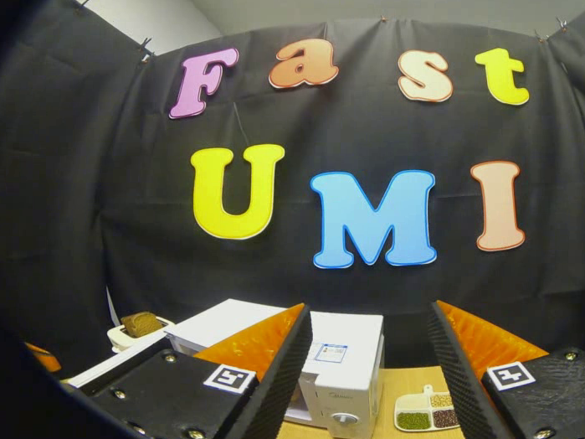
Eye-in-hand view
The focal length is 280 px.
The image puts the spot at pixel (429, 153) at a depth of 0.63 m.
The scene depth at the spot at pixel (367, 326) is 0.49 m.
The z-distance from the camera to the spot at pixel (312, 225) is 0.72 m.
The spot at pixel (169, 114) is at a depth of 0.86 m.
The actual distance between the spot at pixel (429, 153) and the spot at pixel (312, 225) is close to 0.39 m.
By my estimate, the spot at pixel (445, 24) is 0.61 m from the camera.
